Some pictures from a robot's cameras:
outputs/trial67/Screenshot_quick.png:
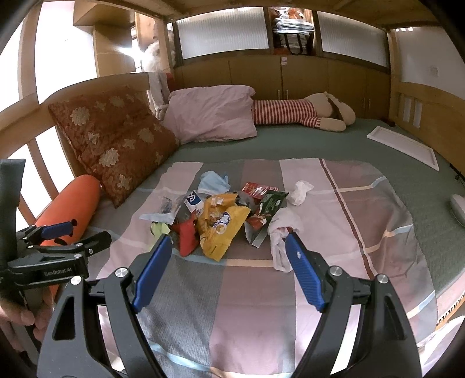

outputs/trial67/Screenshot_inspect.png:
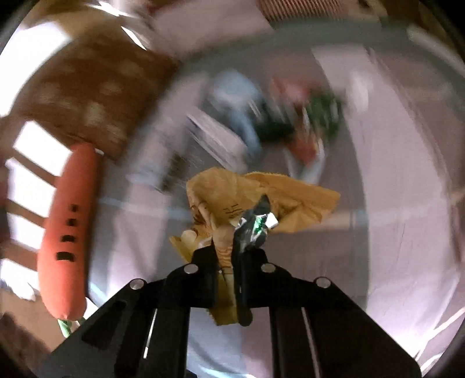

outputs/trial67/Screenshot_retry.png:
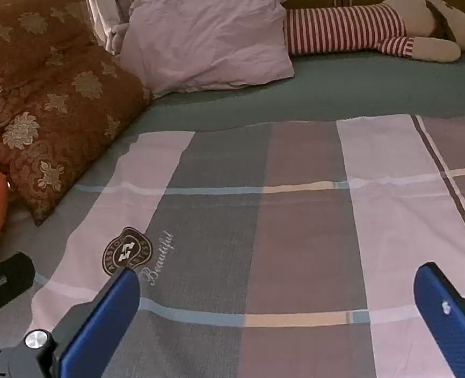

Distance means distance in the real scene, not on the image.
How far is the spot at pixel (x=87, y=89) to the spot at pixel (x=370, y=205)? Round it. 57 cm.
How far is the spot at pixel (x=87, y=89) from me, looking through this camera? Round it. 61 cm.
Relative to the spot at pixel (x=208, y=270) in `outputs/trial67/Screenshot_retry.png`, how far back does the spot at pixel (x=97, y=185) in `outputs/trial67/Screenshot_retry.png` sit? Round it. 19 cm.
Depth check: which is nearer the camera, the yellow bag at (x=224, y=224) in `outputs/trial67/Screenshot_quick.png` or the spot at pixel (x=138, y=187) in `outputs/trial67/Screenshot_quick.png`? The yellow bag at (x=224, y=224) in `outputs/trial67/Screenshot_quick.png`.
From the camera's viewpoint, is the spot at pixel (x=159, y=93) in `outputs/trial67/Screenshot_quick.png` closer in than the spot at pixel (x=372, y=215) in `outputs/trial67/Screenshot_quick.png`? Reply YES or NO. NO.
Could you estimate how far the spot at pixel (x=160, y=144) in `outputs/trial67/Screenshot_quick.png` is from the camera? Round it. 67 cm.
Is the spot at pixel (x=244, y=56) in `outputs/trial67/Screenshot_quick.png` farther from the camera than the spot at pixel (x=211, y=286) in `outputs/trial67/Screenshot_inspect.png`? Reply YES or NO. YES.
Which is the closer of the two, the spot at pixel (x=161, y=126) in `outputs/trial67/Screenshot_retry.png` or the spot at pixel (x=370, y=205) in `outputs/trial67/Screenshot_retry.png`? The spot at pixel (x=370, y=205) in `outputs/trial67/Screenshot_retry.png`.
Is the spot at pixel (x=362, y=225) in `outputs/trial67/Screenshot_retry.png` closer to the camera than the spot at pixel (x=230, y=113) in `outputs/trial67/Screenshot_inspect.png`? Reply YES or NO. NO.
